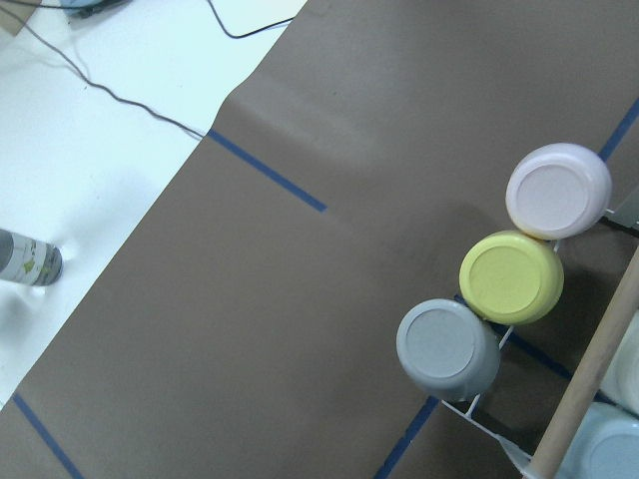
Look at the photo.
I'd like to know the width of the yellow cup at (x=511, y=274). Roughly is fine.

65 millimetres.

